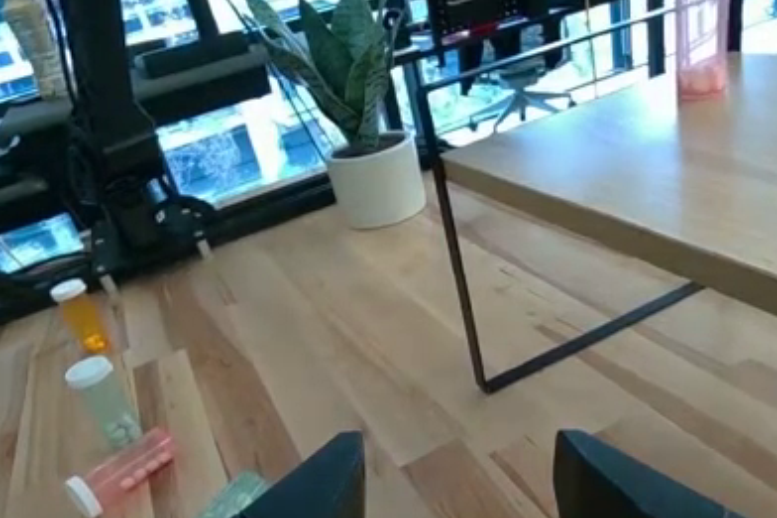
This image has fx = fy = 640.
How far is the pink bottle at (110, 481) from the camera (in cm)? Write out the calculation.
Physical size ≈ 6.4 cm
Endpoints: (73, 503), (173, 445)
Apparent size = sqrt((173 - 73)^2 + (503 - 445)^2) = 116 px
Distance = focal length * physical size / apparent size = 640 * 6.4 / 116 = 35.3 cm
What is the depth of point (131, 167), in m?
0.653
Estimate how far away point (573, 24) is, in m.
3.181
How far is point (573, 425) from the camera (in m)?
0.351
